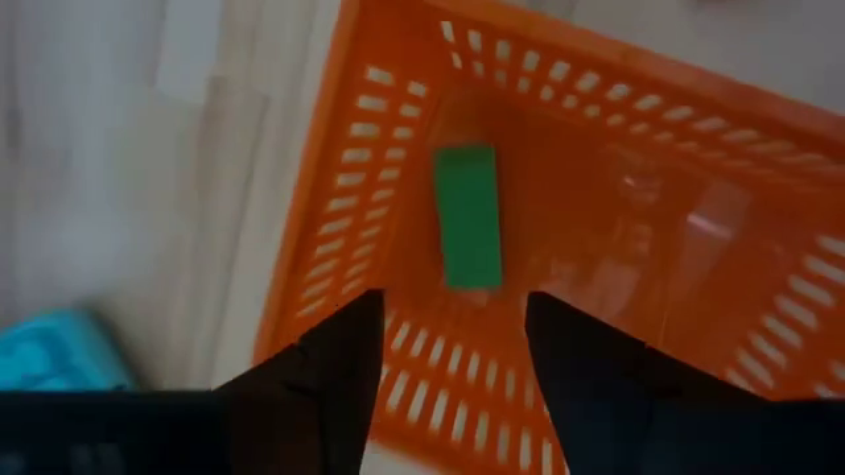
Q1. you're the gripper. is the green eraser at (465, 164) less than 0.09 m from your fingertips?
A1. Yes

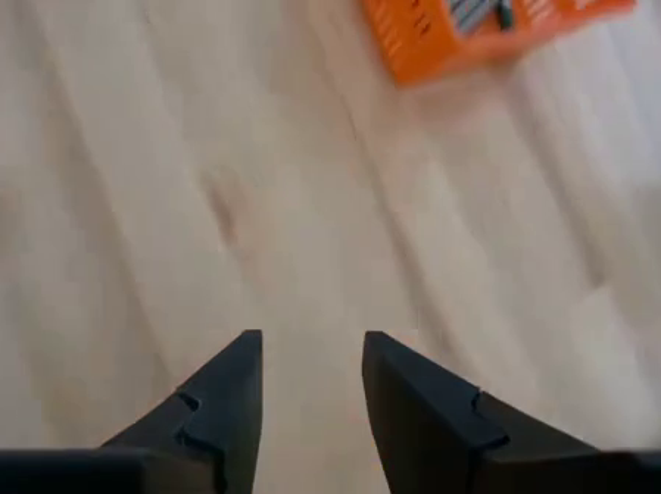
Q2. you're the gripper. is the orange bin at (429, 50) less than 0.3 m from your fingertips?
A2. Yes

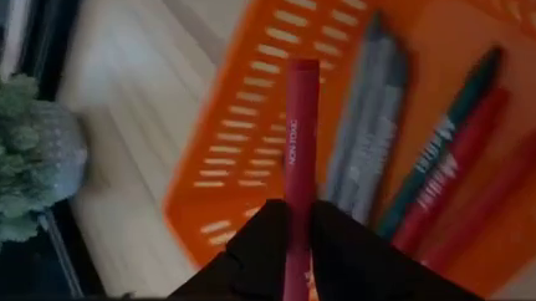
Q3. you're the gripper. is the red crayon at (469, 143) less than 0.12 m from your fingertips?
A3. Yes

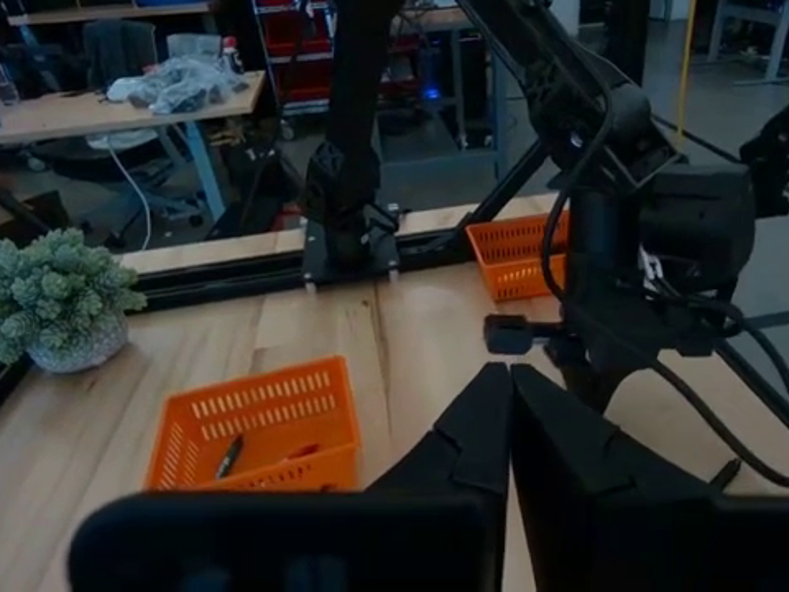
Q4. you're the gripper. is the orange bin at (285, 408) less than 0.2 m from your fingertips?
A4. No

